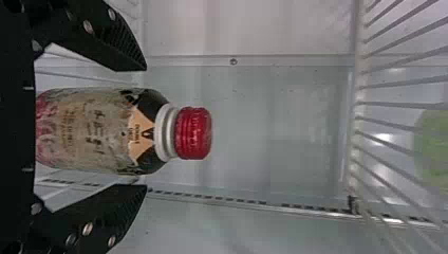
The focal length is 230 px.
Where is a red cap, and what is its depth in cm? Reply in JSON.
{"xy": [193, 121], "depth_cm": 15.1}
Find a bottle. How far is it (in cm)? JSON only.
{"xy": [114, 130], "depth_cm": 14.5}
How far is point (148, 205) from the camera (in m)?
0.284
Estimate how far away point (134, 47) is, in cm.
16.6
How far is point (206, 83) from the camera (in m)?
0.314
